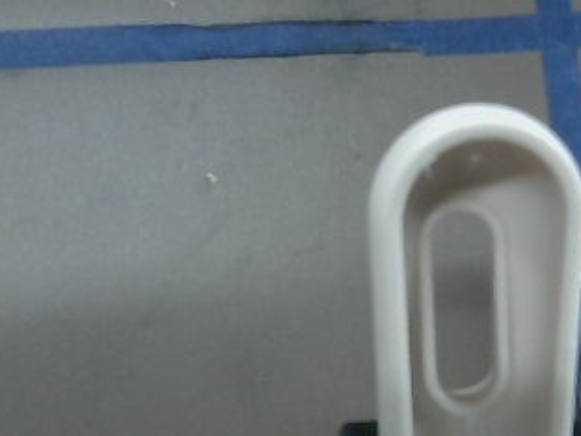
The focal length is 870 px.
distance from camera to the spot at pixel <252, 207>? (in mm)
233 millimetres
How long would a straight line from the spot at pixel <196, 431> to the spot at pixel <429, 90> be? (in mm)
109 millimetres
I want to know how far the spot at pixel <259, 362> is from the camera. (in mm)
230 millimetres
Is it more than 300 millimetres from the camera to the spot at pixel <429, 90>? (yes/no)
no
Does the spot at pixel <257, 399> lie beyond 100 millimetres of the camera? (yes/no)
yes
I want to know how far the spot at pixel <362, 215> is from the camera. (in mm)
232 millimetres
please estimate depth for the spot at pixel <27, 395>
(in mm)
232 millimetres
